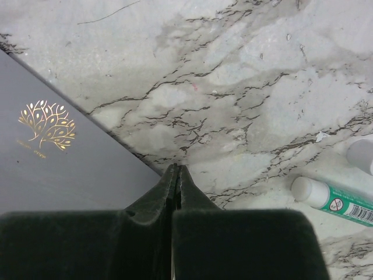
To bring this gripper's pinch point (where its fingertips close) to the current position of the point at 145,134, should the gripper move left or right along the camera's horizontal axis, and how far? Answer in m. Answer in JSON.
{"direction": "left", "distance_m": 0.021}

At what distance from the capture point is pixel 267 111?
146mm

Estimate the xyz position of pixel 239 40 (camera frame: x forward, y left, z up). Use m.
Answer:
(0.131, -0.029, 0.058)

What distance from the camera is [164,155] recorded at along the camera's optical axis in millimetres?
150

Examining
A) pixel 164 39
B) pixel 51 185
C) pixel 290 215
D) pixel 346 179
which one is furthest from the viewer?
pixel 346 179

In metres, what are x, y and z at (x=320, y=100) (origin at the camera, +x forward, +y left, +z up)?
(0.147, -0.086, 0.027)

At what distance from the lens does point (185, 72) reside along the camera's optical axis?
13.4 centimetres

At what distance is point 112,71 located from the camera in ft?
0.429

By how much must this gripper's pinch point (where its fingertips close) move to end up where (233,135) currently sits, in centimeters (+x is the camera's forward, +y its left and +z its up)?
(0.1, -3.6, 2.3)

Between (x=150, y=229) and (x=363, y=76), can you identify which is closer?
(x=150, y=229)

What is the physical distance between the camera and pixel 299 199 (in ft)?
0.510

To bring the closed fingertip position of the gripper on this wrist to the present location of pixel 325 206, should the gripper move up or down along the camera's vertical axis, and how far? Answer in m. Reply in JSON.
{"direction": "down", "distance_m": 0.024}

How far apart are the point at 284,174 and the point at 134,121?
11.0cm

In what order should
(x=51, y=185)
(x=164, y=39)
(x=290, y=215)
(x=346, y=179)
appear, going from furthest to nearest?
(x=346, y=179)
(x=51, y=185)
(x=164, y=39)
(x=290, y=215)

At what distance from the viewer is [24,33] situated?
0.121 metres

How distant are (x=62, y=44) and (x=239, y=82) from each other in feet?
0.337

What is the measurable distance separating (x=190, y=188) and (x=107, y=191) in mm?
75

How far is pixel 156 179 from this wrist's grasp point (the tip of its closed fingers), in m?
0.018

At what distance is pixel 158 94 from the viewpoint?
13.7cm

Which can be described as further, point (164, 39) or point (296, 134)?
point (296, 134)

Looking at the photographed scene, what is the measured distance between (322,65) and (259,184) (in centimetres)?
8.8

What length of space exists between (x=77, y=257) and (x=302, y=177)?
0.520 ft

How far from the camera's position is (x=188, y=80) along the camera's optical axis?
0.136 meters

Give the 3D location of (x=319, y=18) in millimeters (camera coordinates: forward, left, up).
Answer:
(131, -76, 71)

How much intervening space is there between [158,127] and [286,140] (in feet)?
0.285

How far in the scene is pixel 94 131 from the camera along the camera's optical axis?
0.140 meters

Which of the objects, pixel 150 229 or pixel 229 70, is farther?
pixel 229 70
